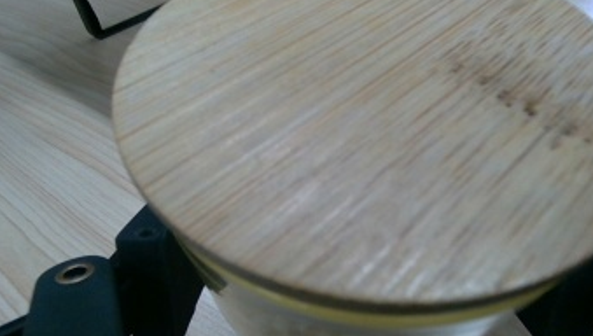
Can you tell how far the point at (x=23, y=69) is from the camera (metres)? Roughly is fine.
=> around 0.27 m
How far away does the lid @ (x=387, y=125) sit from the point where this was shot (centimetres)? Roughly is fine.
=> around 6 cm
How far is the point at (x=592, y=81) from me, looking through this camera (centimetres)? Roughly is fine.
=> around 6 cm
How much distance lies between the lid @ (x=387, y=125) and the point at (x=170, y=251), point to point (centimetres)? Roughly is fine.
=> around 5 cm
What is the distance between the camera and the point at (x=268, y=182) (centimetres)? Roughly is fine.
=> around 5 cm
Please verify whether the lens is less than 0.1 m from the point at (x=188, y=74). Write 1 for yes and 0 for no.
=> 1
